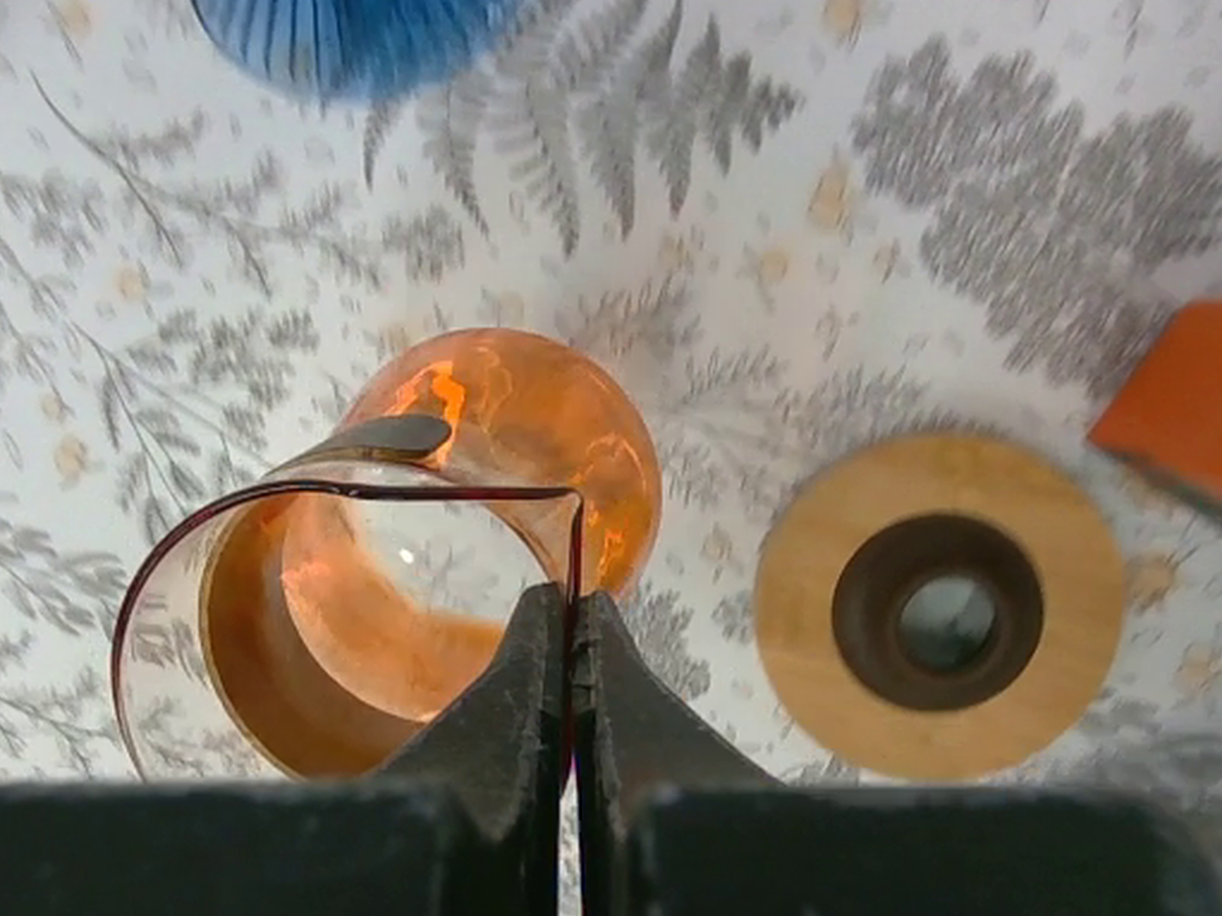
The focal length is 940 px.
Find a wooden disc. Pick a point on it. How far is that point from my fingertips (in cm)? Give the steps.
Where the fingertips would meet: at (568, 614), depth ~ 14.9 cm
Wooden disc: at (972, 505), depth ~ 30.5 cm
Ahead = object depth - fingertip depth = 30.5 - 14.9 = 15.6 cm
Right of the fingertips ~ 12.9 cm
Down from the fingertips ~ -1.7 cm
Total distance = sqrt(ahead**2 + right**2 + down**2) = sqrt(15.6**2 + 12.9**2 + (-1.7)**2) = 20.3 cm
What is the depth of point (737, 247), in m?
0.308
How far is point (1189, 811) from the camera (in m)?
0.327
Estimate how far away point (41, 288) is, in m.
0.331
